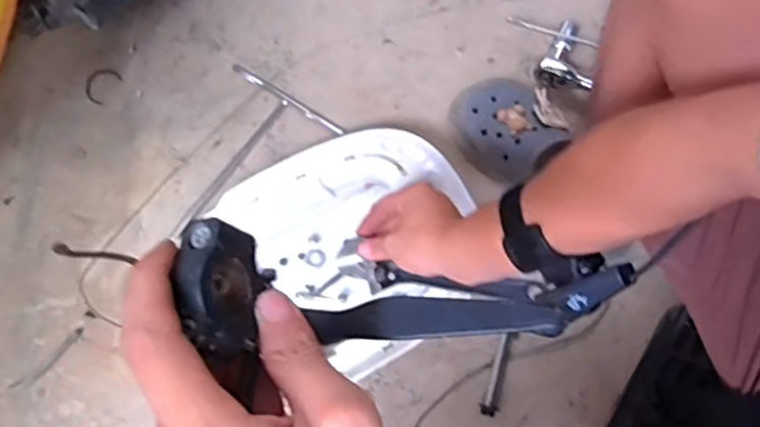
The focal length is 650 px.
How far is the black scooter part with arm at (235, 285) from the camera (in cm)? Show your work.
Opposite edges: (187, 224), (572, 322)
Real size ~ 15.9 cm
Apparent size = sqrt((572 - 187)**2 + (322 - 224)**2) = 397 px
Depth = focal length * real size / apparent size = 650 * 15.9 / 397 = 26.0 cm
